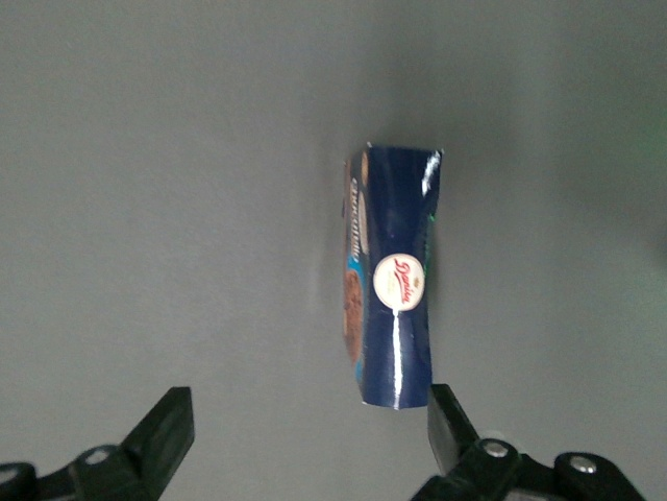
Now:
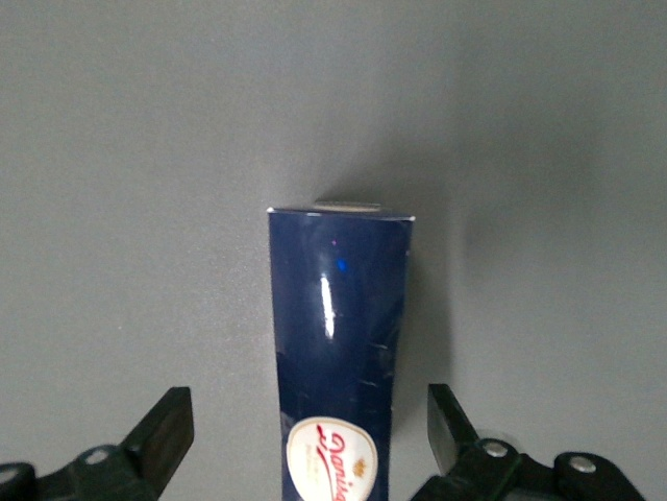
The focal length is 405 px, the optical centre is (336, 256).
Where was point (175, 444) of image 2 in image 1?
on the gripper
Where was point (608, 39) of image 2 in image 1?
out of view
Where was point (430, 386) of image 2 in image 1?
on the gripper
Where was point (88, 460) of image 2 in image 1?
on the gripper
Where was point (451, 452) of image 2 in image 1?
on the gripper
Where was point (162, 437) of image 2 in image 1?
on the gripper
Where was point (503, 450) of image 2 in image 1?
on the gripper
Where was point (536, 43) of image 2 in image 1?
out of view
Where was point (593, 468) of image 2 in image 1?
on the gripper
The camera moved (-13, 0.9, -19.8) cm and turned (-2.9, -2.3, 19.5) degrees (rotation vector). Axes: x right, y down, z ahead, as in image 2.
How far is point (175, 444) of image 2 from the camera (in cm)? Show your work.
Same point in image 1: it moves with the camera, so can't triangulate
Depth ≈ 13.2 cm
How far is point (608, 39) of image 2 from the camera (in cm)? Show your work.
Same point in image 1: out of view, so can't triangulate
Depth ≈ 18.6 cm
